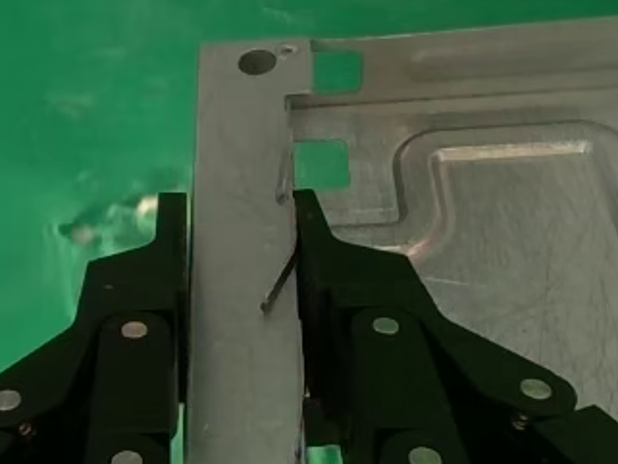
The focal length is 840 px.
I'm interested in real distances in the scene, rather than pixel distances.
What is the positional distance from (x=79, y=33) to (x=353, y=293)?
186 millimetres

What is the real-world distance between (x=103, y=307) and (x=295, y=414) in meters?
0.034

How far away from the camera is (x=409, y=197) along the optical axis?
193 millimetres

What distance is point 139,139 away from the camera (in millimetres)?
258

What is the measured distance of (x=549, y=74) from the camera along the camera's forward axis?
0.660 ft

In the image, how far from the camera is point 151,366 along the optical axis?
0.370ft

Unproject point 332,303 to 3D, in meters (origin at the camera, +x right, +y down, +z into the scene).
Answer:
(0.003, 0.011, 0.129)

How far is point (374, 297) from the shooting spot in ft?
0.428

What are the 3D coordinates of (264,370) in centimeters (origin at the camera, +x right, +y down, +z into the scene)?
(-0.8, 2.2, 13.6)

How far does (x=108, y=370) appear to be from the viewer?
111mm

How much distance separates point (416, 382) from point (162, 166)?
0.520 feet

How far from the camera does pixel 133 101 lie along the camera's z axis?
263 millimetres

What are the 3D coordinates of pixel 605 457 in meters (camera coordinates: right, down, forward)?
(0.033, 0.026, 0.102)

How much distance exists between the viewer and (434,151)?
0.197 m

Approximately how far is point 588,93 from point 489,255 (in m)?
0.046

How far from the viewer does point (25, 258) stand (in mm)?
255
